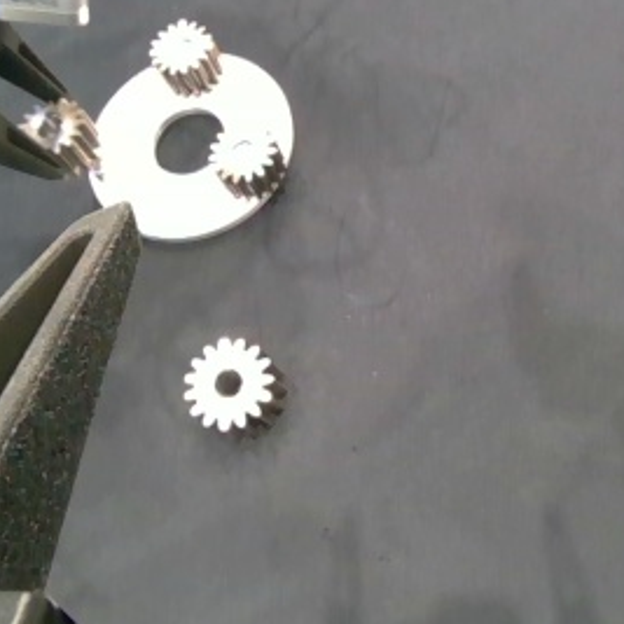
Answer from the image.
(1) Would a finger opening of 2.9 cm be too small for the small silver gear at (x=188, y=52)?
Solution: yes
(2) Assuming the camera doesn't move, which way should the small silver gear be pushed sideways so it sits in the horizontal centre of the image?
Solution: right
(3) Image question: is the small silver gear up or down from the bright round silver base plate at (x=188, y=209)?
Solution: up
